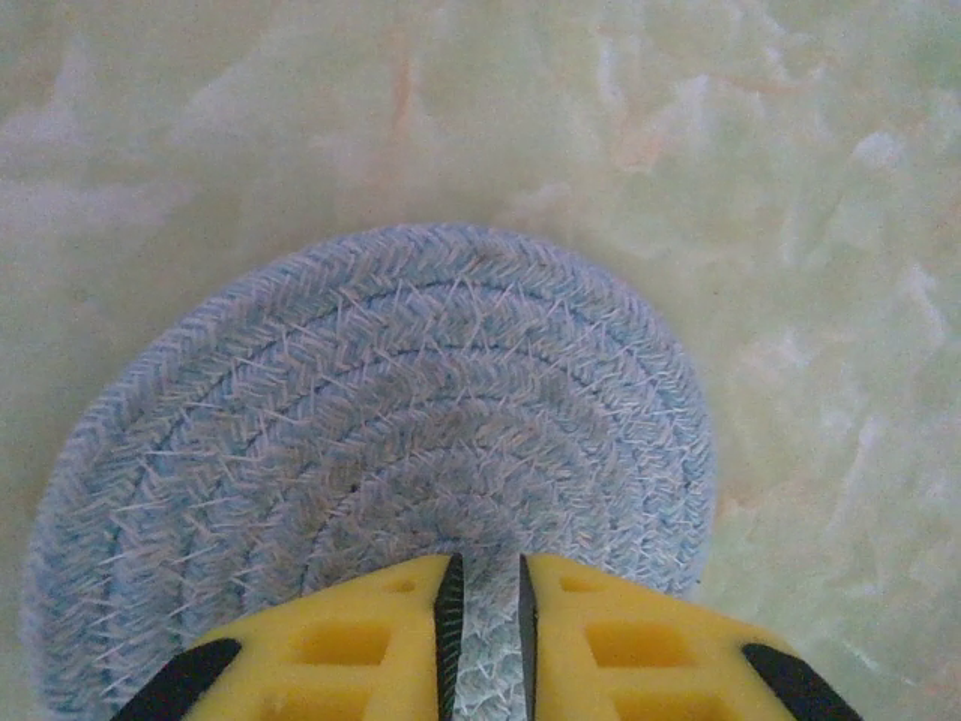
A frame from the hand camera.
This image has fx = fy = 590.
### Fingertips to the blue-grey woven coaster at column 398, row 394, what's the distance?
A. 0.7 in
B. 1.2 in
B

